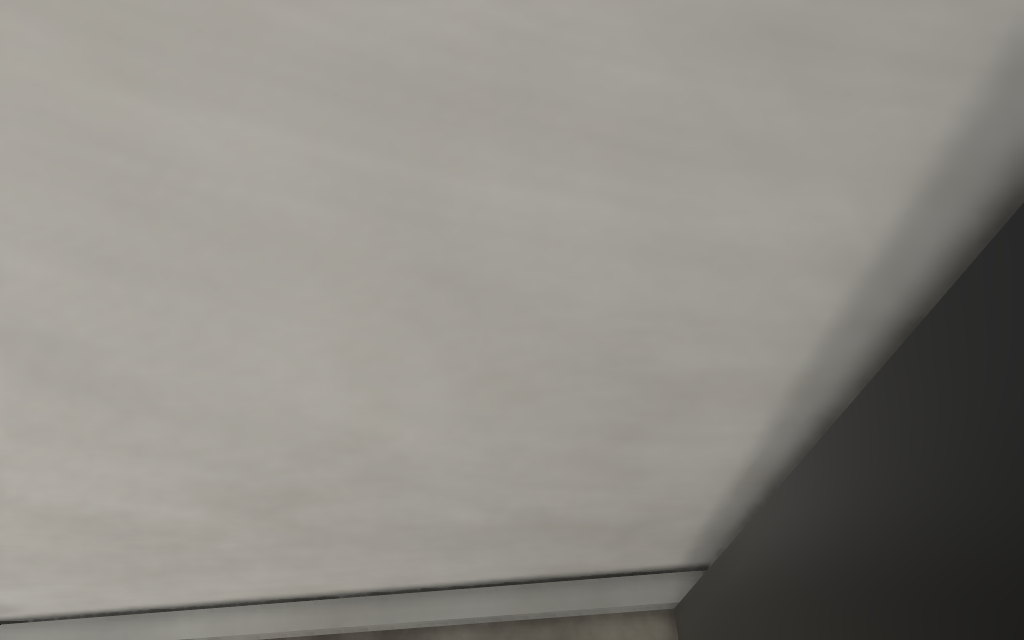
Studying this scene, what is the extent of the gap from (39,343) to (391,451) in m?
0.355

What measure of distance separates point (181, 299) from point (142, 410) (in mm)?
215

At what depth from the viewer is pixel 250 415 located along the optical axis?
67.2 centimetres

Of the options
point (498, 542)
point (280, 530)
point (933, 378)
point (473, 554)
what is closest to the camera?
point (933, 378)

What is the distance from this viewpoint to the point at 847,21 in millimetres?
315

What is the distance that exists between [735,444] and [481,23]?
651 mm

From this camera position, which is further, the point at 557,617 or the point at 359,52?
the point at 557,617

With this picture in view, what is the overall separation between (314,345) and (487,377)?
0.150 meters

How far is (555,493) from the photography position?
0.981 meters

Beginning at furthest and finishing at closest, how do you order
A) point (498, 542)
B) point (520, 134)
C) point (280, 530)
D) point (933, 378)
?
1. point (498, 542)
2. point (280, 530)
3. point (933, 378)
4. point (520, 134)

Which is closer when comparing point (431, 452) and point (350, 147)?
point (350, 147)

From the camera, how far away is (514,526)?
1.143m

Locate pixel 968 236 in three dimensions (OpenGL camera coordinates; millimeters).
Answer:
(293, 54, -474)

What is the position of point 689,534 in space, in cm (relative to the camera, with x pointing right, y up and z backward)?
(30.8, -37.2, -128.1)

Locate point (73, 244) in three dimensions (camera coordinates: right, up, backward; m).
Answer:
(-0.251, 0.043, -0.424)

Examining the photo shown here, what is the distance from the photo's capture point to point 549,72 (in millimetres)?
330

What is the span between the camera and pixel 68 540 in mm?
1050

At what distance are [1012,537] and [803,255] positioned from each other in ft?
0.661

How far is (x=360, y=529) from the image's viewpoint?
1099 millimetres

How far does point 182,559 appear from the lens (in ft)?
3.978

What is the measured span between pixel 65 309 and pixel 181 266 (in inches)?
4.06

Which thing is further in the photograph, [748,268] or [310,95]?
[748,268]

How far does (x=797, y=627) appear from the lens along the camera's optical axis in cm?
71.9
